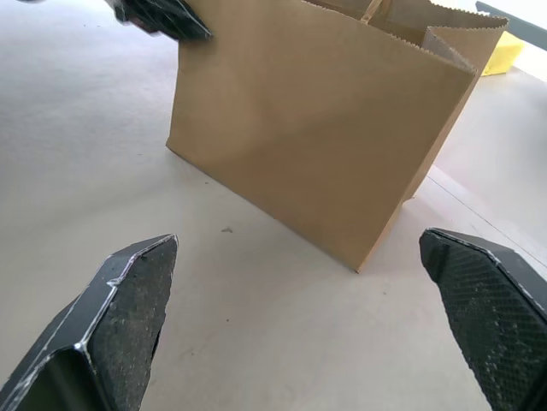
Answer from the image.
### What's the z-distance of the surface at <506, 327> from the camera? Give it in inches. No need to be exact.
3in

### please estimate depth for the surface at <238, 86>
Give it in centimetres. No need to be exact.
23cm

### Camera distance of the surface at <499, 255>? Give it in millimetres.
73mm

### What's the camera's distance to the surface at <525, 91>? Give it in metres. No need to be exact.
0.50m

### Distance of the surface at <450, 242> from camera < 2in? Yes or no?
no

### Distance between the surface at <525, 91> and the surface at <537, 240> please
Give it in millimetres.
326mm

